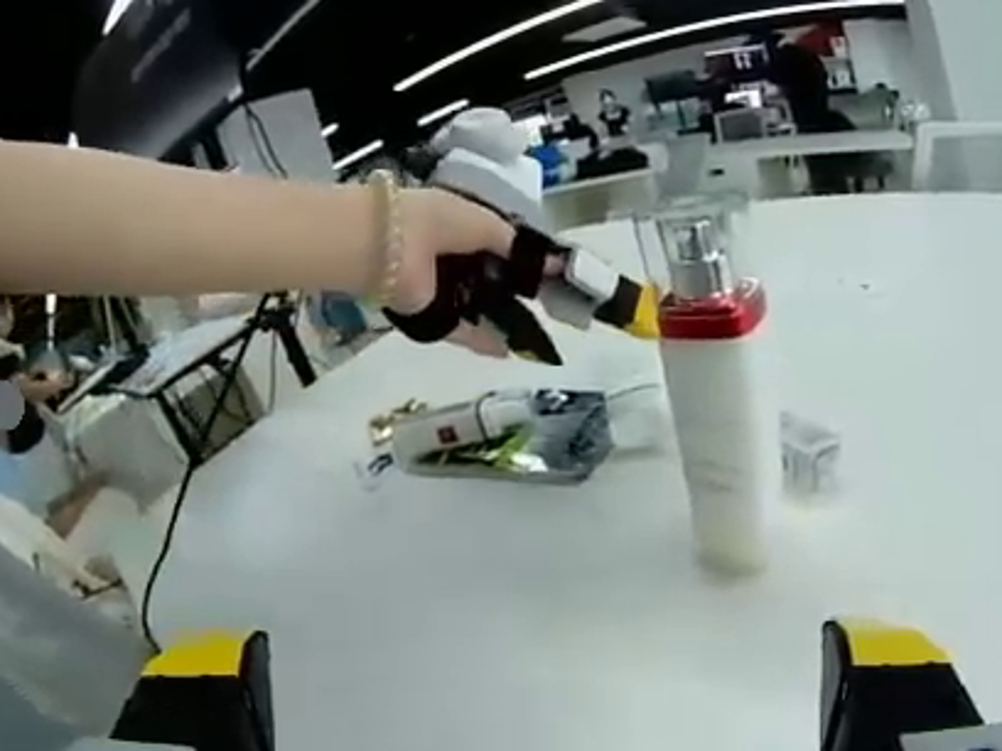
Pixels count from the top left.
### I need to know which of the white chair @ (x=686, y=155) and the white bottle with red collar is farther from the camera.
the white chair

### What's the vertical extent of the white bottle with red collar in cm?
16.1 cm

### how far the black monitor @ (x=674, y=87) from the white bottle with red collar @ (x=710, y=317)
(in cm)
559.5 cm

